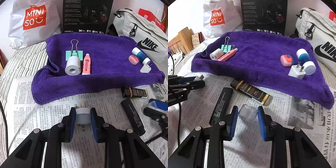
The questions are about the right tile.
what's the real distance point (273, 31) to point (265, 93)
Point (273, 31) and point (265, 93) are 13.0 inches apart.
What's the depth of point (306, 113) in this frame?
The z-distance from the camera to point (306, 113) is 4.7 inches.
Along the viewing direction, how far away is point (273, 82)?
Along the camera's viewing axis, point (273, 82) is 5.5 inches out.
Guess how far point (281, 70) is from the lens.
Point (281, 70) has a depth from the camera of 7.0 inches.
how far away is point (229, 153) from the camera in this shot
Point (229, 153) appears at a camera distance of 3.3 inches.
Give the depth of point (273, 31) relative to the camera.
The distance between the lens and point (273, 31) is 12.3 inches.
